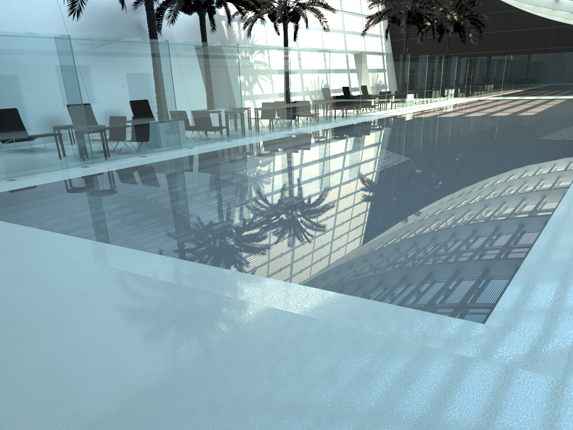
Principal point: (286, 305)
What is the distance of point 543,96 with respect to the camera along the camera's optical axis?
109ft

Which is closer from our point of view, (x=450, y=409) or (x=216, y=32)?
(x=450, y=409)

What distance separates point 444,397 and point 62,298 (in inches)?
124

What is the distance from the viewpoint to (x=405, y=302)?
153 inches

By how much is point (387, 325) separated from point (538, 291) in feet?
4.66

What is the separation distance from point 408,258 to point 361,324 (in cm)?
158

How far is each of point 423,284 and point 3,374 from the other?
127 inches

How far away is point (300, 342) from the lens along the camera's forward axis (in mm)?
3260

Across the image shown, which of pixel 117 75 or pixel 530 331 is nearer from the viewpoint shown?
pixel 530 331

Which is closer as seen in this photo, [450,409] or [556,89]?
[450,409]

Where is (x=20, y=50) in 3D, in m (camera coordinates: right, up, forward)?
(-5.20, 4.99, 9.55)

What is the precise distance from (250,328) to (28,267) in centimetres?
274

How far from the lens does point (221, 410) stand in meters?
2.62

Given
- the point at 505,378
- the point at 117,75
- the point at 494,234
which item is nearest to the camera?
the point at 505,378

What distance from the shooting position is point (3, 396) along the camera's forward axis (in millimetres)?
2815

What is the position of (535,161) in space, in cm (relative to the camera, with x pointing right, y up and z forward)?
(498, 289, 976)

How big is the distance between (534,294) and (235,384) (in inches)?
102

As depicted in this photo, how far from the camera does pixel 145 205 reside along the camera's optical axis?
739 centimetres

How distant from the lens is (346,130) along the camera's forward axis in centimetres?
1698

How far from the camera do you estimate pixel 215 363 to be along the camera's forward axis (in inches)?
121

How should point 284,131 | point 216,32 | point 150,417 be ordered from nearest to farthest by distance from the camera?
point 150,417 < point 284,131 < point 216,32

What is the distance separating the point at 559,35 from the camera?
3253cm

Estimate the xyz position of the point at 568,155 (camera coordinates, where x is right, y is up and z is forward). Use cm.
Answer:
(596, 318, 1031)
